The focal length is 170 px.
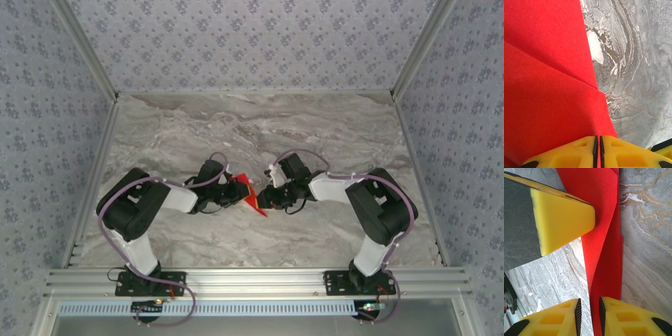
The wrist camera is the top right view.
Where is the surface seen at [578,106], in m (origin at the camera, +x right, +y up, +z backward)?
(-0.005, -0.011, -0.085)

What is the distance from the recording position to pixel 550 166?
0.06 m

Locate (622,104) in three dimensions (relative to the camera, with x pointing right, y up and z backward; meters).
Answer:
(0.027, -0.016, -0.127)

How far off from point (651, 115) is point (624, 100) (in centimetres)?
7.5

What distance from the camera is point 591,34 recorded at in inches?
3.46

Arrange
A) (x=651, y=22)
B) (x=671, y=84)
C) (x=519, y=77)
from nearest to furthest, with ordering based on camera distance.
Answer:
1. (x=519, y=77)
2. (x=651, y=22)
3. (x=671, y=84)

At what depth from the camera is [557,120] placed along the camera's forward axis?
78 millimetres

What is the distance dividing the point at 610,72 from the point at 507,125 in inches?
2.67

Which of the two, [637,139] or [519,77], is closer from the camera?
[519,77]

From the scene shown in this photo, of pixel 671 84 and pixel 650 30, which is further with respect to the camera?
pixel 671 84

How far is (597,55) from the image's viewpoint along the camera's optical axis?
95 millimetres

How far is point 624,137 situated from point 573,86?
0.08 meters

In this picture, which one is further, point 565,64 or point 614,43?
point 614,43

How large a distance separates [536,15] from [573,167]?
6.3 centimetres

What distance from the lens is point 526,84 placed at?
0.210 ft

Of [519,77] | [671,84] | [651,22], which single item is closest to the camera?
[519,77]

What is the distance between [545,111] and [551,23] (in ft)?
0.12

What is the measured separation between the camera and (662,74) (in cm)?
18.9

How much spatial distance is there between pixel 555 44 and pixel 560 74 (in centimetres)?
1.3

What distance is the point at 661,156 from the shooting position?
0.07m

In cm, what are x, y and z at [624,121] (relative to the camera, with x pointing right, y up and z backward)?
(2.9, -3.0, -13.3)

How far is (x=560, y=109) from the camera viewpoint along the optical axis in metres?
0.08

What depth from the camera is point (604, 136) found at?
0.286ft
